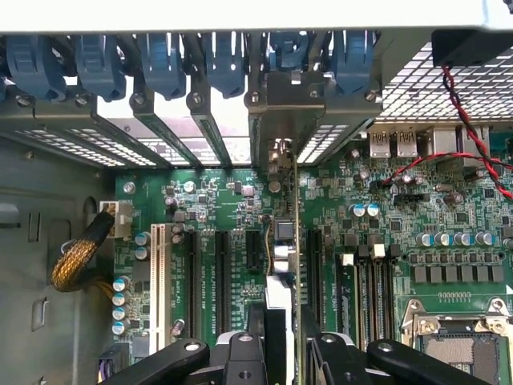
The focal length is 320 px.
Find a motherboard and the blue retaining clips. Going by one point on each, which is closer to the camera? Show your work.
Motherboard: at (448, 216), depth: about 21.6 cm
Blue retaining clips: at (224, 56), depth: about 9.6 cm
Depths: 9.6 < 21.6
Answer: blue retaining clips
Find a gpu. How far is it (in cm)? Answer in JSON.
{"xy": [286, 241], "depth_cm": 16.0}
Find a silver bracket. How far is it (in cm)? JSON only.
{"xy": [276, 120], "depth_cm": 12.0}
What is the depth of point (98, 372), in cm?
19.8
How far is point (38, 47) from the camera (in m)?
0.10
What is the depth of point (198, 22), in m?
0.07
